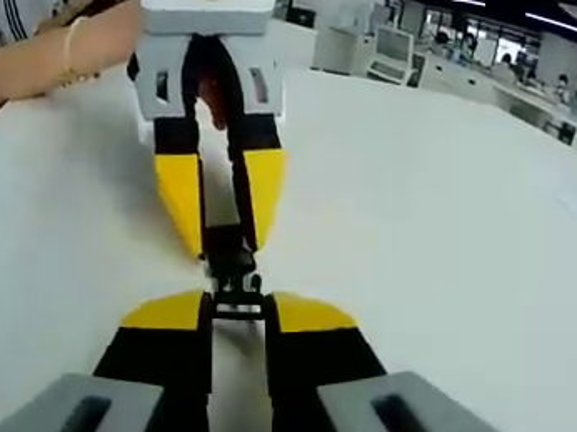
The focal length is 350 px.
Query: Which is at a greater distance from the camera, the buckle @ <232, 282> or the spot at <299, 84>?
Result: The more distant is the spot at <299, 84>.
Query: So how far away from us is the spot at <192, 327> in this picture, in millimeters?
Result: 94 millimeters from the camera.
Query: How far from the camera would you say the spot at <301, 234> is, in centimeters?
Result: Roughly 21.8 centimeters.
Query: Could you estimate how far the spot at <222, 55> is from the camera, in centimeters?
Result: Approximately 19.3 centimeters.
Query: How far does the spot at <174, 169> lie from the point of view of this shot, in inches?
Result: About 6.7 inches from the camera.
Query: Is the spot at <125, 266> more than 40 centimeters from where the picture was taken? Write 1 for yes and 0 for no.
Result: 0
